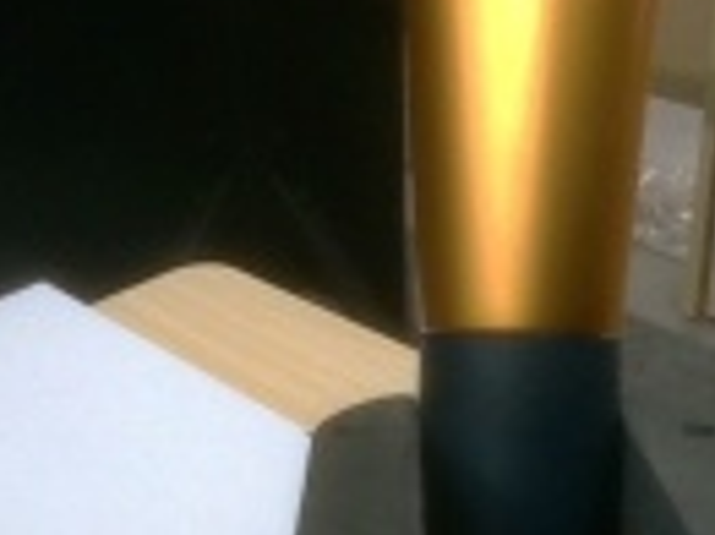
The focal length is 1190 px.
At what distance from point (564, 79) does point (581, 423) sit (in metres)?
0.024

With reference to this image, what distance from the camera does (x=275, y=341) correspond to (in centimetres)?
57.0

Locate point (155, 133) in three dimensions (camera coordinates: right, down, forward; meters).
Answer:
(-0.192, -0.125, 1.170)

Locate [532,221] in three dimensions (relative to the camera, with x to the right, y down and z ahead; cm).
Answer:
(1.2, -0.3, 8.2)

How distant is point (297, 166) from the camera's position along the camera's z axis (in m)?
1.354

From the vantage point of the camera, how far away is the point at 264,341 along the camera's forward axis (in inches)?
22.47

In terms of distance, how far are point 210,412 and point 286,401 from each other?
0.047m

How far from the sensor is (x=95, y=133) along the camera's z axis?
1.109m

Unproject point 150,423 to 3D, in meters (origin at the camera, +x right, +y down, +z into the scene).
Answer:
(-0.083, 0.063, 0.477)

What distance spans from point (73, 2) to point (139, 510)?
0.719 m

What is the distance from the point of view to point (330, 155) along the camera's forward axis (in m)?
1.397

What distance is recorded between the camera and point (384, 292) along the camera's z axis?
155.3 cm

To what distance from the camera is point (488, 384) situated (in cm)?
8.5

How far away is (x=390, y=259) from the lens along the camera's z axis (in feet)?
5.082

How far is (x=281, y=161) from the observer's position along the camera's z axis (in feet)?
4.365

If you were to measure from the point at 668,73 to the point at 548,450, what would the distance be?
1.835 metres

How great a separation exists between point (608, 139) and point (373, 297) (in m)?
1.461

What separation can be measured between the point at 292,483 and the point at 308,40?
3.068 feet
